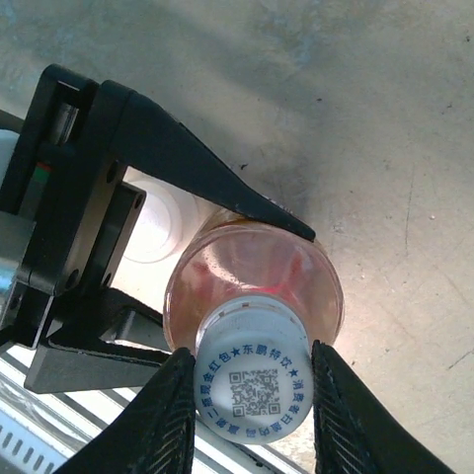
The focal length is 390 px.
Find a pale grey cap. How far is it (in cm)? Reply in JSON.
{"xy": [254, 380], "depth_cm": 9.1}
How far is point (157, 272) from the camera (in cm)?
29.2
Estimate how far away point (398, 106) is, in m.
0.250
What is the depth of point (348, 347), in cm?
27.5
